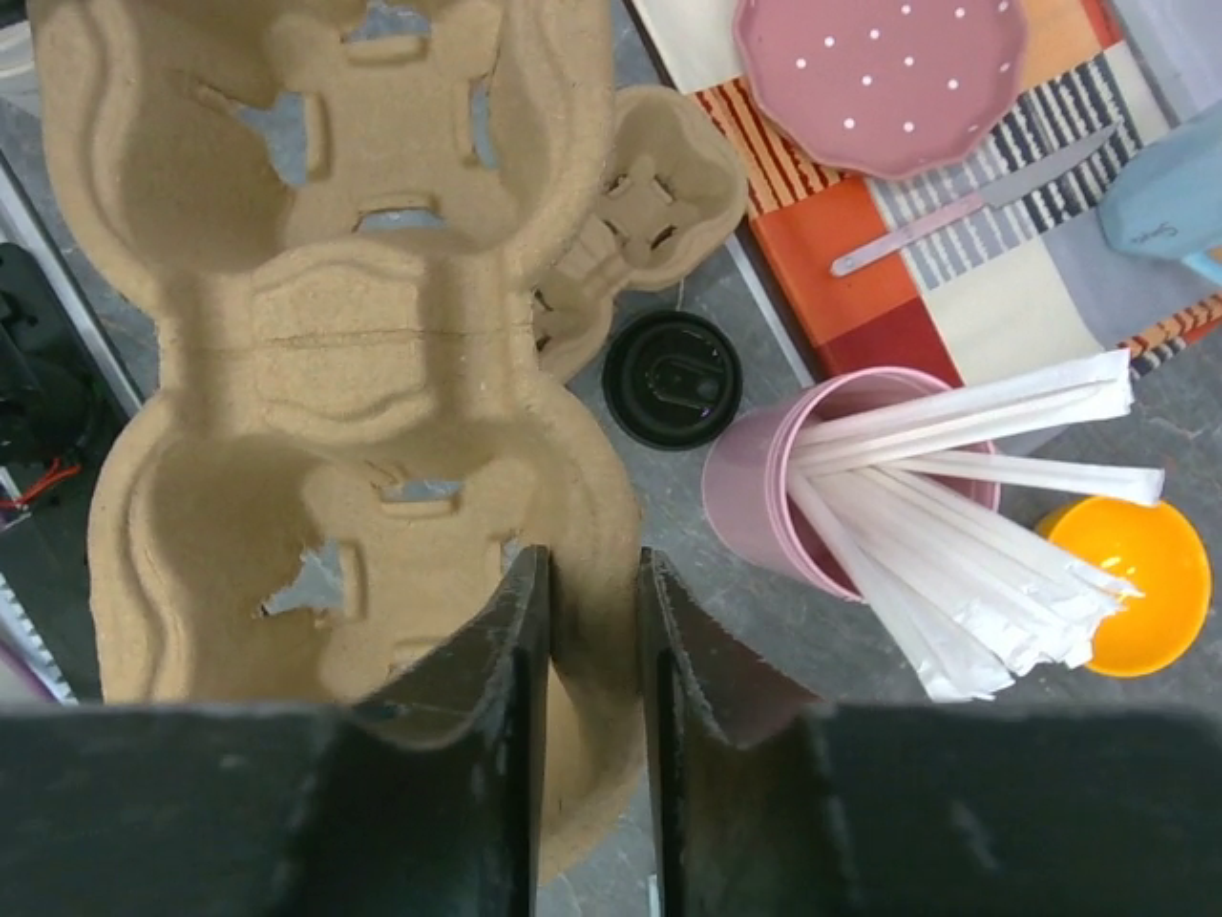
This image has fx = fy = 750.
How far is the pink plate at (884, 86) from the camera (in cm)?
50.0
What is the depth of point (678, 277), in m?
0.435
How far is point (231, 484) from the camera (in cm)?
15.6
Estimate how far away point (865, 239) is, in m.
0.495
